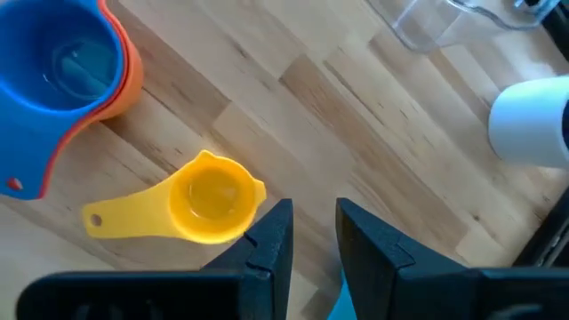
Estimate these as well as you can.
**Question:** Is the separation between the spot at (337, 56) and the camera under 160 mm? Yes or no?
**Answer:** no

**Question:** Distance from camera to the spot at (545, 195) minus distance to the spot at (289, 121): what is it, in millimeters?
**Answer:** 90

**Question:** Check: the spot at (501, 193) nearer than 800 mm to camera? Yes or no?
**Answer:** yes

**Question:** The spot at (499, 186) or the spot at (147, 288): which one is nearer the camera?
**Answer:** spot at (147, 288)

**Question:** depth from camera for the spot at (371, 47)
(Unit: millimeters)
**Answer:** 296

